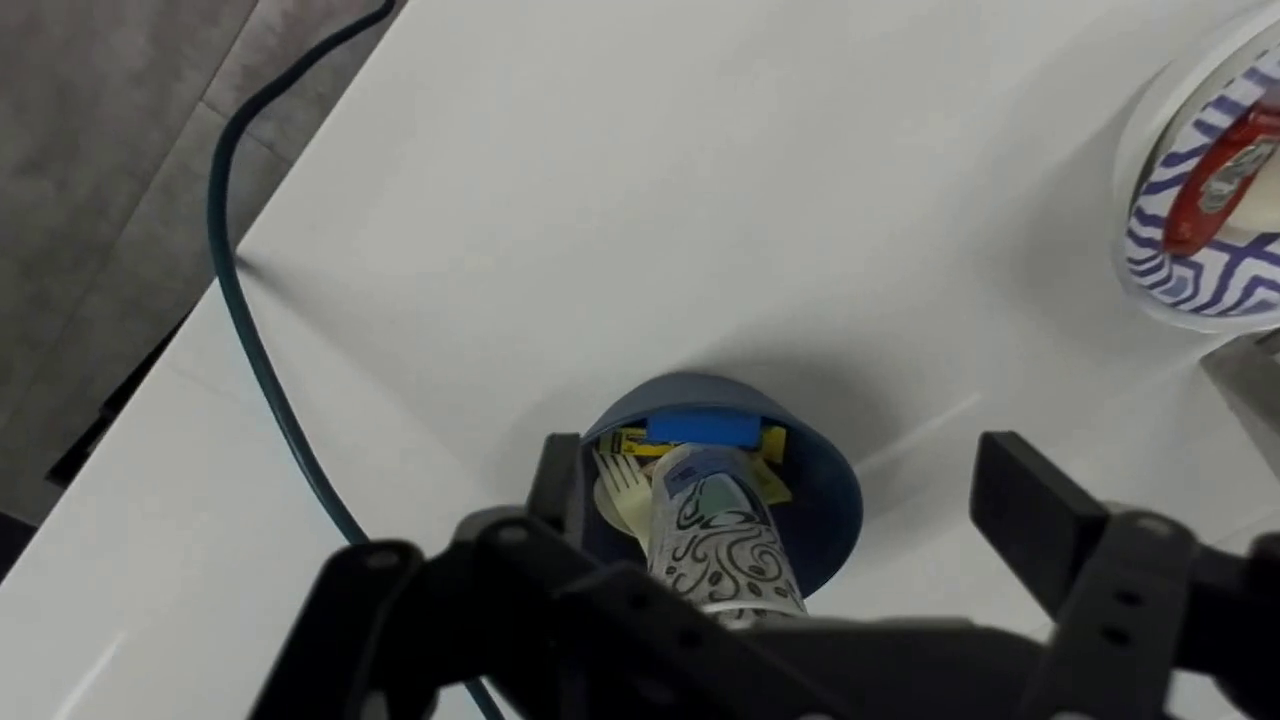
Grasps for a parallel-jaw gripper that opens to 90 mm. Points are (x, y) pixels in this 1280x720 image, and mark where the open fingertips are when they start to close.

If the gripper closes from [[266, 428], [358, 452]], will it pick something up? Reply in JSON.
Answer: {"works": false, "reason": "slips"}

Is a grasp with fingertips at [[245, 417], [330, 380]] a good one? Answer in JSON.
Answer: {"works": true}

